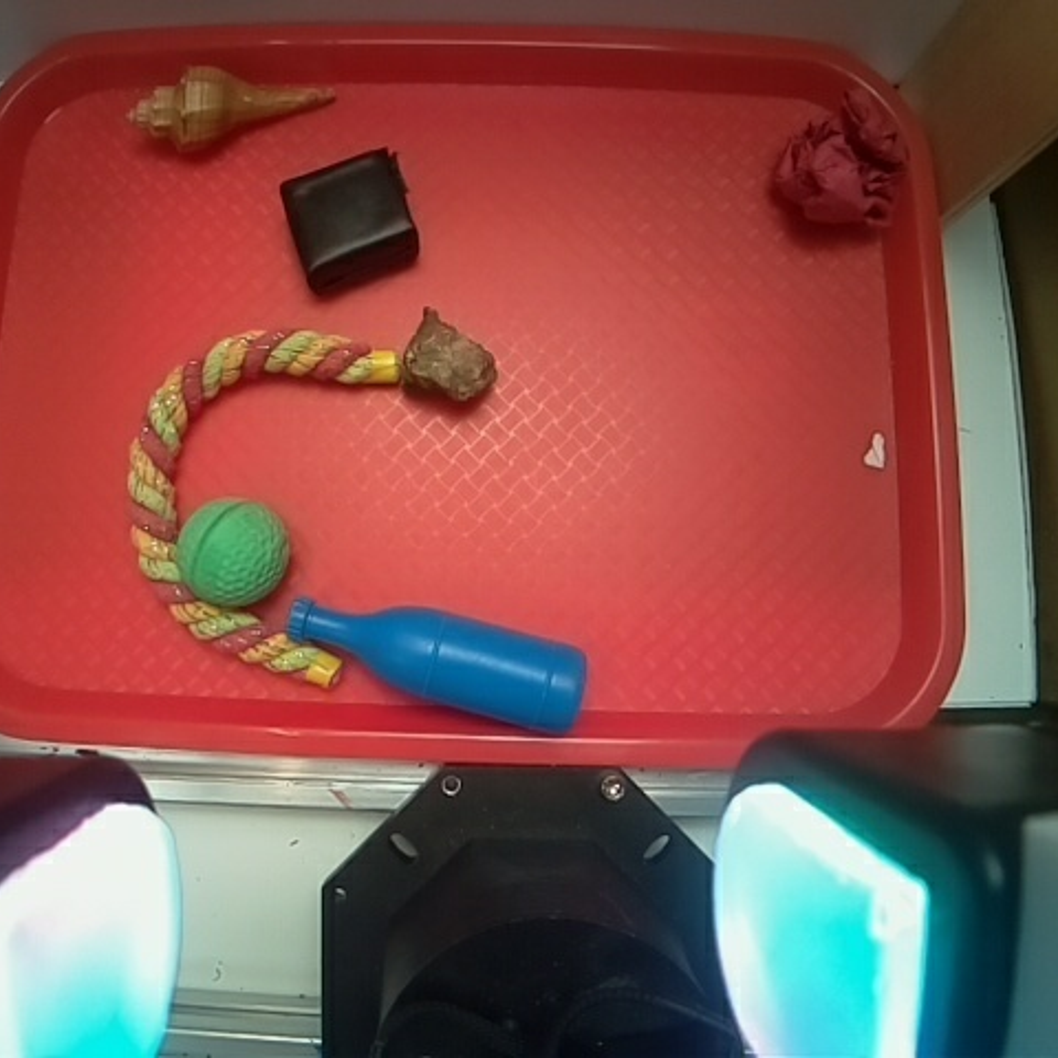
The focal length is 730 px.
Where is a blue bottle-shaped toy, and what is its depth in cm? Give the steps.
Position in the image: (455, 662)
Edge pixels: (289, 618), (582, 696)
Span in the image = sqrt((582 - 289)^2 + (696 - 618)^2) = 303 px
True span ≈ 11.3 cm
Distance = focal length * true span / span in the image = 730 * 11.3 / 303 = 27.2 cm
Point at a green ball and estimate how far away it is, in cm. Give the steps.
Position in the image: (232, 552)
Edge pixels: (232, 501), (232, 607)
Span in the image = 607 - 501 = 106 px
True span ≈ 4.0 cm
Distance = focal length * true span / span in the image = 730 * 4.0 / 106 = 27.5 cm
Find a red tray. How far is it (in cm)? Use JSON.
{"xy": [702, 574], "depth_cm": 28.8}
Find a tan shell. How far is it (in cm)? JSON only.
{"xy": [206, 104], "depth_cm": 29.4}
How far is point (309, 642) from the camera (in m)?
0.284
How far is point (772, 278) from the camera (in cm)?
29.9
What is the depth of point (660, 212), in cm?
30.2
